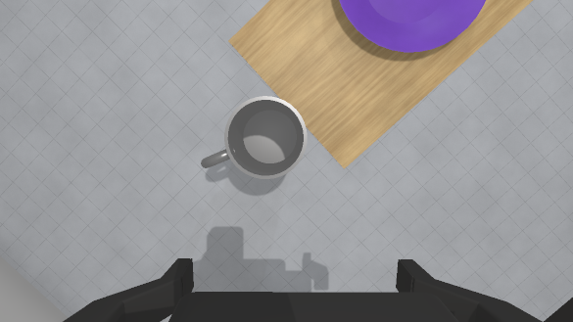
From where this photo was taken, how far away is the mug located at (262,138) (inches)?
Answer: Approximately 14.1 inches
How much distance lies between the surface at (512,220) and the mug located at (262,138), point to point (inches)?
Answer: Approximately 12.7 inches
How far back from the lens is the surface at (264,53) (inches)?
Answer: Approximately 13.9 inches
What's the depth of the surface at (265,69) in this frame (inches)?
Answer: Approximately 14.0 inches
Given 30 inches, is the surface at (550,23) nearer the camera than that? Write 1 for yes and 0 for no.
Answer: 1
